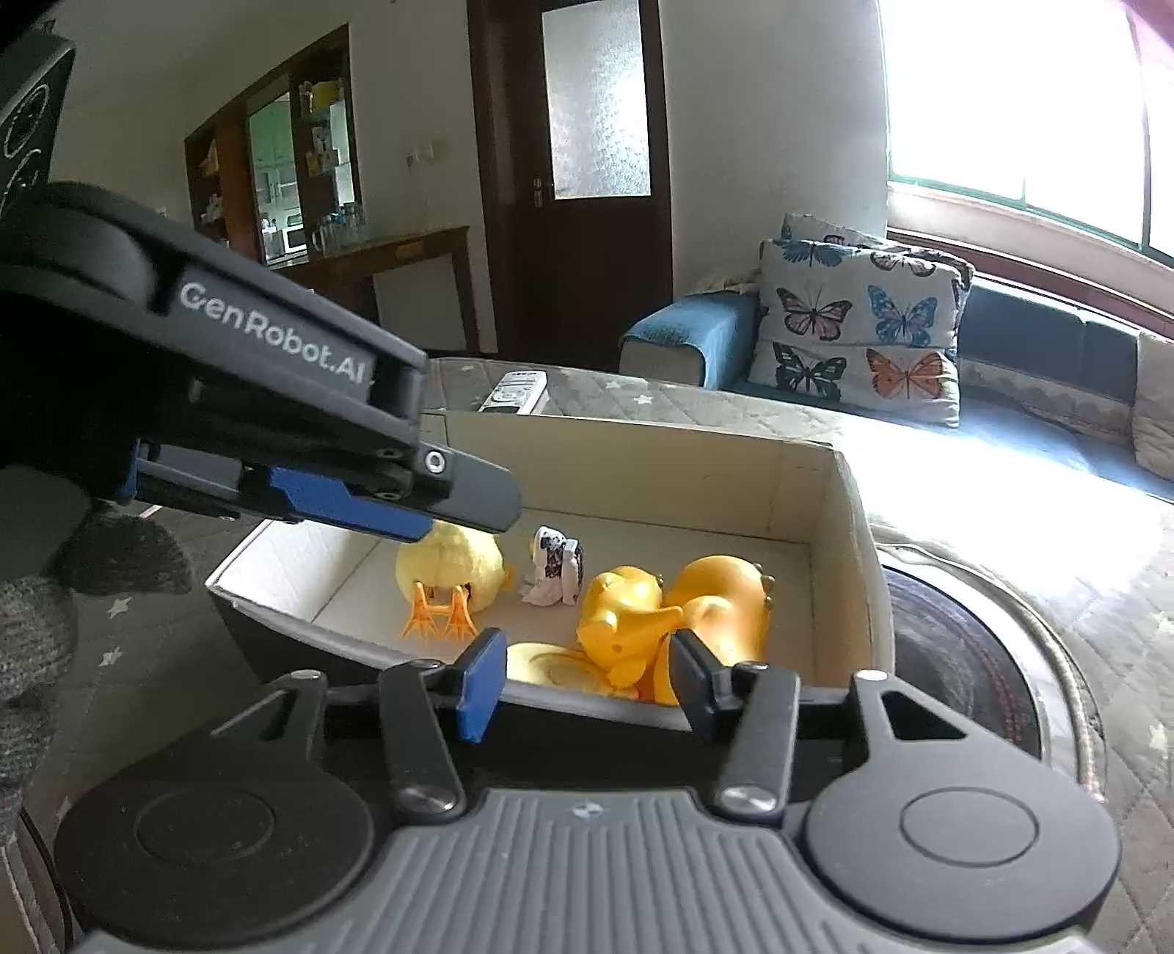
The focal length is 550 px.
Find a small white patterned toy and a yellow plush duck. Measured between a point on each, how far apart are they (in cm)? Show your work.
Small white patterned toy: pixel (555, 566), depth ≈ 26.6 cm
Yellow plush duck: pixel (452, 562), depth ≈ 24.1 cm
Gap across the image ≈ 4.5 cm
Depth gap = 26.6 - 24.1 = 2.5 cm
Total distance = √(gap across the image² + depth gap²) = √(4.5² + 2.5²) = 5.1 cm
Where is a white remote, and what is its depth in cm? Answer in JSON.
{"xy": [514, 390], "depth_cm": 53.0}
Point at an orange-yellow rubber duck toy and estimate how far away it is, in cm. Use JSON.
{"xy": [646, 613], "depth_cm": 20.9}
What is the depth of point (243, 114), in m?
2.628
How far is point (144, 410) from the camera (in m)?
0.068
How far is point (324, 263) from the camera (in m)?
1.734
